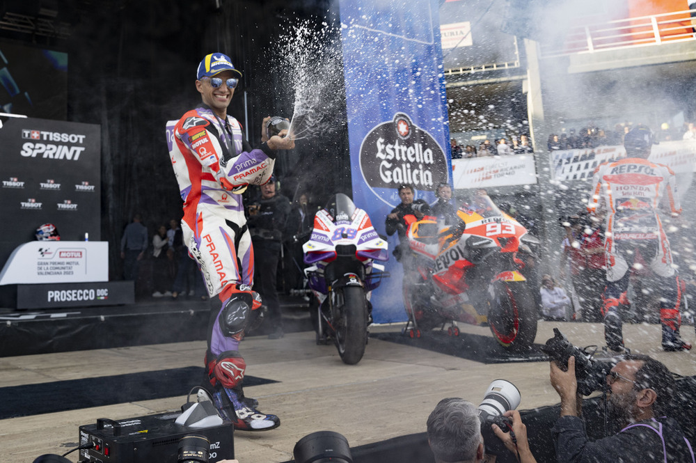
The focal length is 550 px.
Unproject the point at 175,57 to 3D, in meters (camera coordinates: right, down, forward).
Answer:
(-3.82, -3.86, 12.20)

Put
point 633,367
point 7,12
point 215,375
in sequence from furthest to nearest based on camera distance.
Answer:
point 7,12
point 215,375
point 633,367

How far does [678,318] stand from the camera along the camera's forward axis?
431cm

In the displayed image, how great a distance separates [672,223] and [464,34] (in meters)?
2.60

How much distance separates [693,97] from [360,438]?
2790 millimetres

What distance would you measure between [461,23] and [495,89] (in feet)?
3.04

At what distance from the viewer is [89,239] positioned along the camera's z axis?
838cm

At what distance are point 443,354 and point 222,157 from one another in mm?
2741

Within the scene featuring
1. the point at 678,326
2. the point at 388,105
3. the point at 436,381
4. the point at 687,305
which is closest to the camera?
the point at 436,381

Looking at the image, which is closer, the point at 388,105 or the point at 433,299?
the point at 433,299

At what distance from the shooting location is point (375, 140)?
714cm

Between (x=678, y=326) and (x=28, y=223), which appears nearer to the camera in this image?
(x=678, y=326)

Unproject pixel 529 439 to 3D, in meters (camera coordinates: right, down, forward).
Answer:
(0.76, 0.87, 2.30)

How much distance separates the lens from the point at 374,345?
525 centimetres

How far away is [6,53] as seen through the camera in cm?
1219

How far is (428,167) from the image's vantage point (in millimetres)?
7617

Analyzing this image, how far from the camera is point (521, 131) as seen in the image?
4.54m

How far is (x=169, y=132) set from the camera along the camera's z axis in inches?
114

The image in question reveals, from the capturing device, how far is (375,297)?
275 inches

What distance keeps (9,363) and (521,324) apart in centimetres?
436

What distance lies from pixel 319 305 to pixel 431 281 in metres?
1.15

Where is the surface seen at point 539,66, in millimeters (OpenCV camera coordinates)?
(1193, -1026, 3426)

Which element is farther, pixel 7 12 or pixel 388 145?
pixel 7 12
